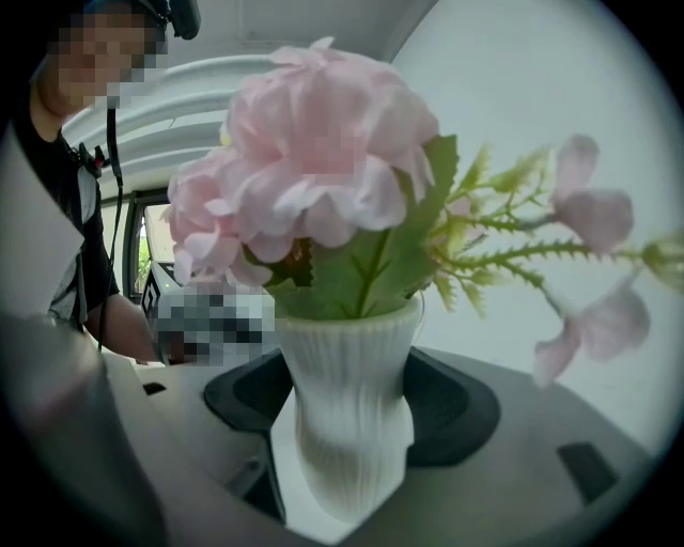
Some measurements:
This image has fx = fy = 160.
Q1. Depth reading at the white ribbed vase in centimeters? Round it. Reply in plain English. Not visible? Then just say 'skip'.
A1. From the look of it, the white ribbed vase is 6 centimeters from the camera.

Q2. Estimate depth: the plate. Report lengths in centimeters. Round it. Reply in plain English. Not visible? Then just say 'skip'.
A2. skip

